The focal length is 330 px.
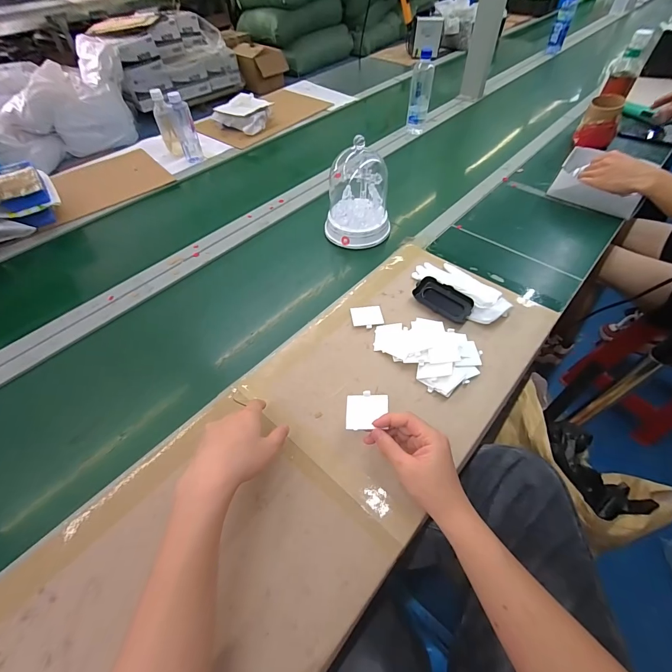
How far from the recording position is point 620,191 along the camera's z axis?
0.766 metres

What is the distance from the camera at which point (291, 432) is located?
0.488 m

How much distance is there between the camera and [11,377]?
57.6cm

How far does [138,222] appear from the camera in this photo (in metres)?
0.923

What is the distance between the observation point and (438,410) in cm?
50.4

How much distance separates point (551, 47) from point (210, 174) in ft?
5.986

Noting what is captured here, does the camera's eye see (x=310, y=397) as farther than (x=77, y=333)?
No

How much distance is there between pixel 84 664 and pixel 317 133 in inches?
60.87

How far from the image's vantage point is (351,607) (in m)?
0.368

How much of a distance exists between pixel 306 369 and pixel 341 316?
0.426ft

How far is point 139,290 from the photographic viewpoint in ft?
2.295

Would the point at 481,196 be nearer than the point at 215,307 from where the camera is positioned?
No

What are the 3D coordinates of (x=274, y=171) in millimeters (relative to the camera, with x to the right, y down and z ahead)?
(-235, -631, 1275)

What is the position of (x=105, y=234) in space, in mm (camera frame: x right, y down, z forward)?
(-625, -275, 899)

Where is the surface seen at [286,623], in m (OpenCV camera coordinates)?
(-0.054, 0.312, 0.360)

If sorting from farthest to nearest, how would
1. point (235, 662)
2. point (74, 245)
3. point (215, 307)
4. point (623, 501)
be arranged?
point (74, 245)
point (215, 307)
point (623, 501)
point (235, 662)

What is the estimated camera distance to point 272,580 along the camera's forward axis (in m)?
0.384

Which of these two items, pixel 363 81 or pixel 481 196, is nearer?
pixel 481 196

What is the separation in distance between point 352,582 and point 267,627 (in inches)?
3.96

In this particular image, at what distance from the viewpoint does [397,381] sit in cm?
53.6

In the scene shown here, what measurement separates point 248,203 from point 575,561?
50.18 inches

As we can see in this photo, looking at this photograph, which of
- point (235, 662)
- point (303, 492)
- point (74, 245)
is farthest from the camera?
point (74, 245)

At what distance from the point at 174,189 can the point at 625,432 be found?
5.863ft
